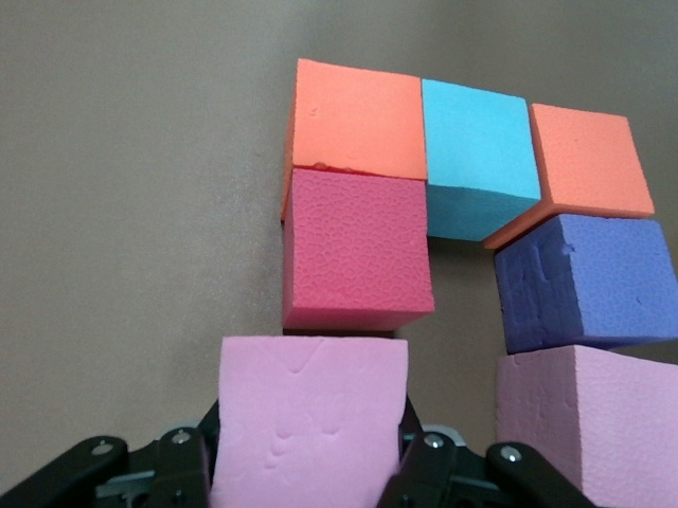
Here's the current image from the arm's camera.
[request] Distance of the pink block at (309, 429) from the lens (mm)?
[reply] 120
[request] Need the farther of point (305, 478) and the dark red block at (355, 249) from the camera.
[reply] dark red block at (355, 249)
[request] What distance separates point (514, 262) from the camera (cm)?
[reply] 23.1
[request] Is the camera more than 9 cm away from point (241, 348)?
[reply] yes
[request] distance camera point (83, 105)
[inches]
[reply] 9.0
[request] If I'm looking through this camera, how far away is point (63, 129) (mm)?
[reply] 222
